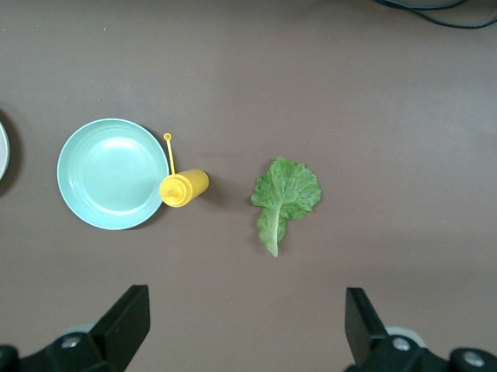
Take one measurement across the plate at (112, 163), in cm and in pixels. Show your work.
True size ≈ 19.7 cm
Edges: (99, 226), (124, 119)
Size in pixels = √((124 - 99)² + (226 - 119)²) = 110 px
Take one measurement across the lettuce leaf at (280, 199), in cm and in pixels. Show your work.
True size ≈ 14.1 cm
Edges: (258, 228), (306, 167)
Size in pixels = √((306 - 258)² + (228 - 167)²) = 78 px
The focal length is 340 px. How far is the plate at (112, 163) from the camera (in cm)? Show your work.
Distance from the camera = focal length · true size / size in pixels = 340 · 19.7 / 110 = 60.9 cm
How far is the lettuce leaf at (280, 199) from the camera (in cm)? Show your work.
Distance from the camera = focal length · true size / size in pixels = 340 · 14.1 / 78 = 61.5 cm
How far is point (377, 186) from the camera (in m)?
0.617
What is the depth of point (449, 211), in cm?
62.1
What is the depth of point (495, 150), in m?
0.615
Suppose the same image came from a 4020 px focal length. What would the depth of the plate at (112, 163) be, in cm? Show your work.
Distance from the camera = focal length · true size / size in pixels = 4020 · 19.7 / 110 = 719.9 cm
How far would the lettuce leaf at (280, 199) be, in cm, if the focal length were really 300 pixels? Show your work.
Distance from the camera = focal length · true size / size in pixels = 300 · 14.1 / 78 = 54.2 cm
